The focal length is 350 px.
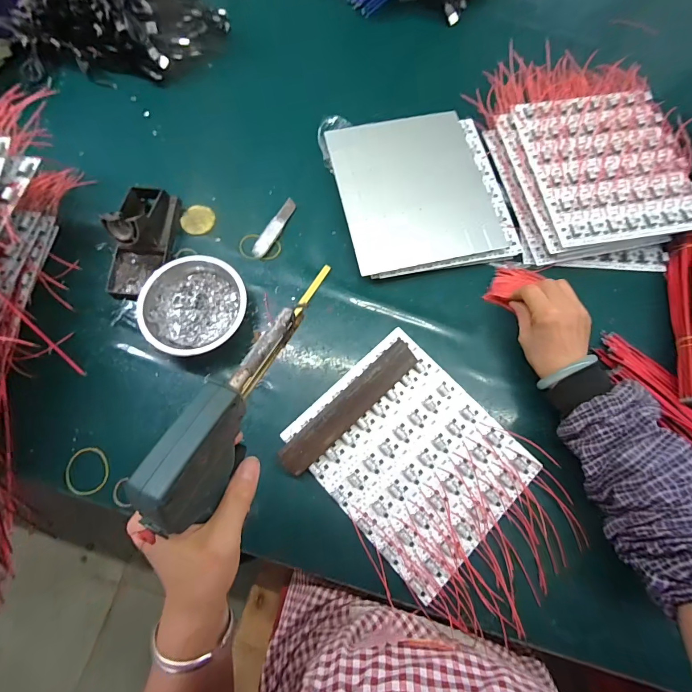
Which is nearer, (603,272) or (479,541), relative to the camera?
(479,541)

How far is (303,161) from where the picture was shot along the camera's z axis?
1.748 ft

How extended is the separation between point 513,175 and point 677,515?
17.70 inches

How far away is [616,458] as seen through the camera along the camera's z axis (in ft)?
1.145

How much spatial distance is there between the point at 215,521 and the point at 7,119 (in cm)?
55.0

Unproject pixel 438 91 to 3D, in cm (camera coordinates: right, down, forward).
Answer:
(15.0, -41.5, 57.5)

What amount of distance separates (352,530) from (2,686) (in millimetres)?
1327

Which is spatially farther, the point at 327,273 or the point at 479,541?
the point at 327,273

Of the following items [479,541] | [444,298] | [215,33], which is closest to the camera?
[479,541]

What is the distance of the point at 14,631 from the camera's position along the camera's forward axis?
0.982 metres

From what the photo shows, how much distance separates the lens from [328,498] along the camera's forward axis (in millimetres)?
401

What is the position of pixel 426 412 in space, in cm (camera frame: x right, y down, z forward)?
(10.0, 8.2, 43.5)

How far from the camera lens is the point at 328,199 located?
51.6cm

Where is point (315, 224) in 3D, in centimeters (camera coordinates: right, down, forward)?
(-4.4, -17.6, 50.9)

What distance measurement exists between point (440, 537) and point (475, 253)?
13.98 inches

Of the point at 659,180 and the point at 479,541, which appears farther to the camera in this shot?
the point at 659,180

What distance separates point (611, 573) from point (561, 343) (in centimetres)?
26.1

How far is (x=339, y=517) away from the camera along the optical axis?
39.7 centimetres

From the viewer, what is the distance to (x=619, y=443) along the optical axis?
35.1cm

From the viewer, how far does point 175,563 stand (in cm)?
23.6

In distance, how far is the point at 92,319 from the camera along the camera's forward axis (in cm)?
45.9

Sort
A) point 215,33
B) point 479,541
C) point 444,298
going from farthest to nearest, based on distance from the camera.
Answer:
point 215,33
point 444,298
point 479,541

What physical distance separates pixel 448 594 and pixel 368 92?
700mm
